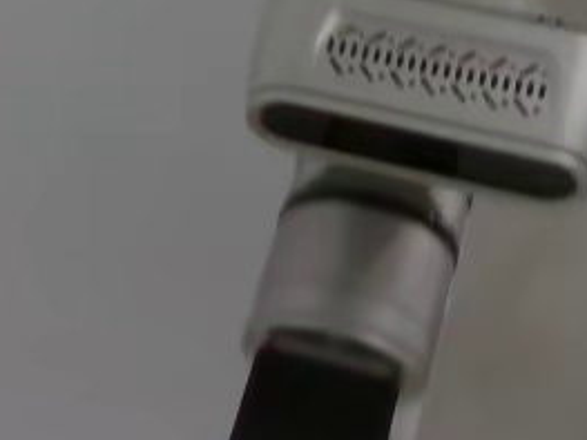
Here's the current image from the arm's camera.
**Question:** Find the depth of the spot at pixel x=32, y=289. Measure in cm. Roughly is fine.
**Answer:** I'd say 95 centimetres.

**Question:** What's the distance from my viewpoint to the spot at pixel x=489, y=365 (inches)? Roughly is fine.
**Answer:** About 76 inches.

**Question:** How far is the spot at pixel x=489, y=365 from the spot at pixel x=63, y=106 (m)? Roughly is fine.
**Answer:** About 1.12 metres.

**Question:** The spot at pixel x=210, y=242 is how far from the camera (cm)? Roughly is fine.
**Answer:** The depth is 94 centimetres.

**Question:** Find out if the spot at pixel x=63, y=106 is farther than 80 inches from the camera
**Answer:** no

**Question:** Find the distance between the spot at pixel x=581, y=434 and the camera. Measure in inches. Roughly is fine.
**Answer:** The depth is 76 inches.

